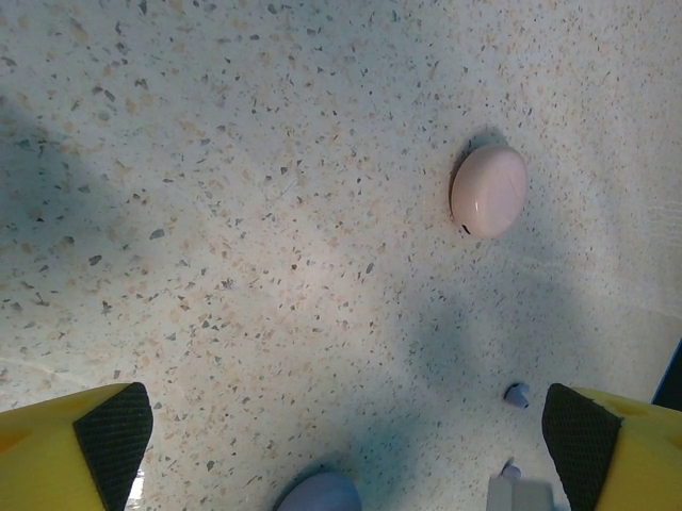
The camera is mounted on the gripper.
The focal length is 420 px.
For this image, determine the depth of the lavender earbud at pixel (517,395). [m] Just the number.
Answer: 0.313
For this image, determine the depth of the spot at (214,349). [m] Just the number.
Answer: 0.153
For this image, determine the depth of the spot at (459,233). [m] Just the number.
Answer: 0.229
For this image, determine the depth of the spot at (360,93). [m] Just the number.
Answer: 0.165
